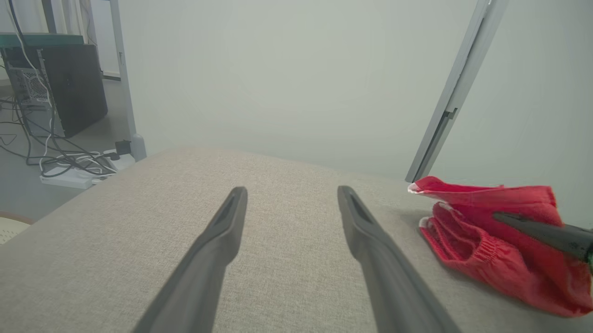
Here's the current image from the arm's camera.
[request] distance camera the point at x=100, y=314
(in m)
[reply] 0.177 m
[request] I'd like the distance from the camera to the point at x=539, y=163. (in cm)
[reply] 68.2 cm
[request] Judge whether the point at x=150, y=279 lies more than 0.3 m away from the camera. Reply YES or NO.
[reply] NO
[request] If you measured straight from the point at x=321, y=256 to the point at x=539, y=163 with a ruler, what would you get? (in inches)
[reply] 33.8 in
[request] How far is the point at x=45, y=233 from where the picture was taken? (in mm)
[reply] 246 mm
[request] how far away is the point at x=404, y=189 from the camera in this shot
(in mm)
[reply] 433 mm
